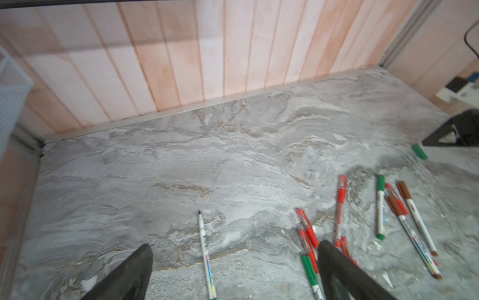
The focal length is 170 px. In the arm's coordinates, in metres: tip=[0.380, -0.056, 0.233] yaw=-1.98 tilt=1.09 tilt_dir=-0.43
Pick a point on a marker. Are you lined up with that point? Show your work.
Marker: at (206, 256)
Spot straight below the gripper: (229, 270)
Gap right in the picture ≈ -0.037 m
Gap up in the picture ≈ 0.017 m
Picture right, in the arm's axes = (cos(yaw), sin(yaw)) = (cos(-1.98), sin(-1.98)) = (-0.398, -0.917)
Picture up, in the arm's axes = (-sin(yaw), cos(yaw)) = (0.917, -0.398)
Move = gap right × picture right + gap up × picture up = -0.037 × (-0.398, -0.917) + 0.017 × (0.917, -0.398) = (0.030, 0.027) m
Target = tip + move = (0.380, -0.056) + (0.030, 0.027) = (0.410, -0.029) m
Distance to move = √(0.030² + 0.027²) = 0.040 m
Lined up (within 0.02 m)? 0.040 ≥ 0.02, so no
